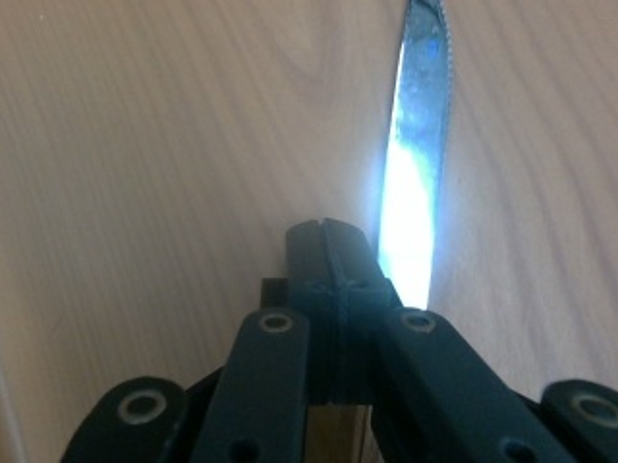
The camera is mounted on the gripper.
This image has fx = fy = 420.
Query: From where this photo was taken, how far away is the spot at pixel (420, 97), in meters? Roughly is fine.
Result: Maybe 0.12 m.
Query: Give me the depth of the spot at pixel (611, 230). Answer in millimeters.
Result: I'd estimate 111 mm.
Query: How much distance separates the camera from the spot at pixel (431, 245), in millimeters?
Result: It's 112 mm away.
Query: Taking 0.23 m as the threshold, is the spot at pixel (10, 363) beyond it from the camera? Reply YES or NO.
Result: NO.
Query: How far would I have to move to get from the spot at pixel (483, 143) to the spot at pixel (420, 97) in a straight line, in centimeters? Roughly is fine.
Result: Around 2 cm, point to point.
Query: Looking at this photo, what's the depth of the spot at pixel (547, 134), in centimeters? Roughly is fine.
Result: I'd estimate 12 cm.
